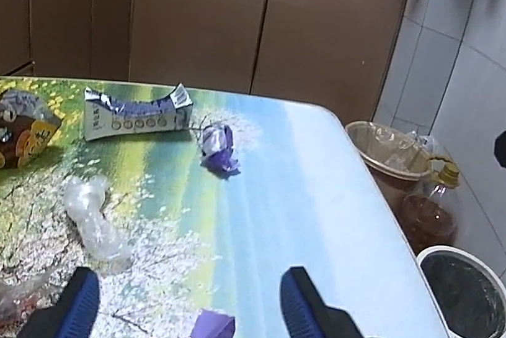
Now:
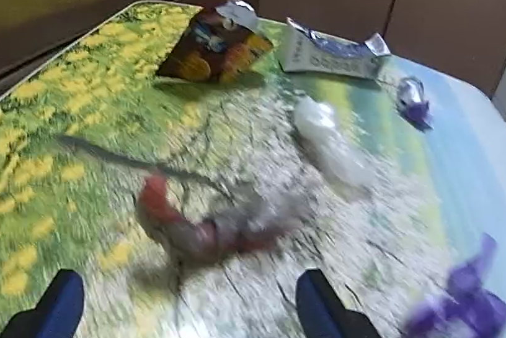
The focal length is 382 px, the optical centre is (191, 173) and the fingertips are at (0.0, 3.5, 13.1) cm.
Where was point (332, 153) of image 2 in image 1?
[85, 234]
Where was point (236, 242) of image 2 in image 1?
out of view
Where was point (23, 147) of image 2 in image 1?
out of view
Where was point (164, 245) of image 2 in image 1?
out of view
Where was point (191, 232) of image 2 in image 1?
out of view
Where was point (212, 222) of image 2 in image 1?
out of view
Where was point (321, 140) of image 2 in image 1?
[78, 221]
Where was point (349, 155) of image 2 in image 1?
[99, 234]
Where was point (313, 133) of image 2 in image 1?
[72, 215]
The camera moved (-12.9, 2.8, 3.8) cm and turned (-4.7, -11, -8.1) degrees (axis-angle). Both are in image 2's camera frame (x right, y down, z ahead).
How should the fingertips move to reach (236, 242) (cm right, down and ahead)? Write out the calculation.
Same point in image 1: out of view, so can't triangulate
Depth by eye ≈ 20.2 cm
Right of the camera = (x − centre x) × depth / focal length = (236 − 191) × 20.2 / 382 = 2.4 cm
Down from the camera = (y − centre y) × depth / focal length = (242 − 173) × 20.2 / 382 = 3.6 cm
From the fingertips = (right, down, depth) − fingertips = (2.4, 3.6, 20.2) − (0.0, 3.5, 13.1) = (2.4, 0.1, 7.1) cm
Would closing now pinch that exact spot? no
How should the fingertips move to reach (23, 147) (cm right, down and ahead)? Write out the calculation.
Same point in image 1: out of view, so can't triangulate
Depth by eye ≈ 26.0 cm
Right of the camera ≈ -12.3 cm
Down from the camera ≈ -1.9 cm
From the fingertips = (right, down, depth) − fingertips = (-12.3, -1.9, 26.0) − (0.0, 3.5, 13.1) = (-12.3, -5.4, 12.9) cm
Would closing now pinch that exact spot? no
